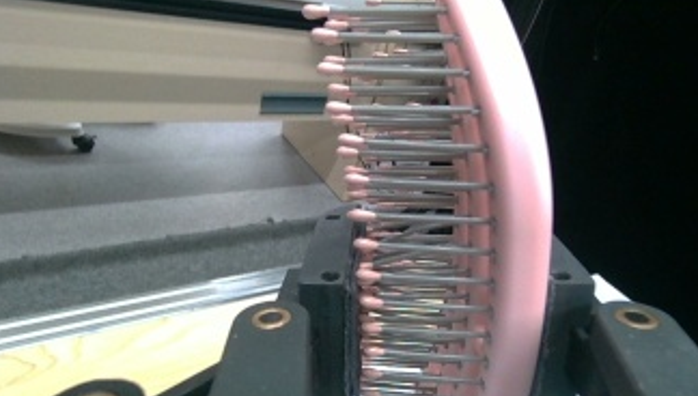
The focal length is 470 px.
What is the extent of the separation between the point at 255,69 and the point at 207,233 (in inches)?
19.73

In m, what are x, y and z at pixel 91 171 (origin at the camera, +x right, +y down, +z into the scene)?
(-0.840, -0.086, 1.576)

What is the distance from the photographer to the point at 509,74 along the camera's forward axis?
0.232 ft

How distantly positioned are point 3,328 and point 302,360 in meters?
1.234

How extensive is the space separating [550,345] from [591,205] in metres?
1.377

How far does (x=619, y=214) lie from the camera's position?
121.6 centimetres

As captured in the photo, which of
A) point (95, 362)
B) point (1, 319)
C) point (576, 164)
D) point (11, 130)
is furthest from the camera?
point (11, 130)

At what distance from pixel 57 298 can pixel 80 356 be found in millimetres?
962

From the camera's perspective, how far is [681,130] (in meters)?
1.055

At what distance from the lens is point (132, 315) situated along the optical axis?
1.122m

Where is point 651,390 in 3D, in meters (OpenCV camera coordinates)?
(0.037, 0.024, 0.054)

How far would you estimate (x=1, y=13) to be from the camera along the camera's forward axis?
3.285 feet

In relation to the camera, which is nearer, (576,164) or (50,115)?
(50,115)

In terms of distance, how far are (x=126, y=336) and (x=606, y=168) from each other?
126.5 cm

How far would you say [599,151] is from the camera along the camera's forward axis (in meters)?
1.261

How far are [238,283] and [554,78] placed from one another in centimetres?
106.3

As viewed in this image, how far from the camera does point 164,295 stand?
1188 millimetres

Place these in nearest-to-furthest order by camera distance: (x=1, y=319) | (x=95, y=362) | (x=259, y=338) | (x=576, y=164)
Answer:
(x=259, y=338)
(x=95, y=362)
(x=1, y=319)
(x=576, y=164)

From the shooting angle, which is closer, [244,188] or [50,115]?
[50,115]

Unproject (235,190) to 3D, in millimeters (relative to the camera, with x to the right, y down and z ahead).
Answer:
(-391, -25, 1652)

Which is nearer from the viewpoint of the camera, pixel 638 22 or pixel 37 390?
pixel 37 390

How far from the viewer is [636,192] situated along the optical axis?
1.168 metres

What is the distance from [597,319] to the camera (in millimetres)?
71
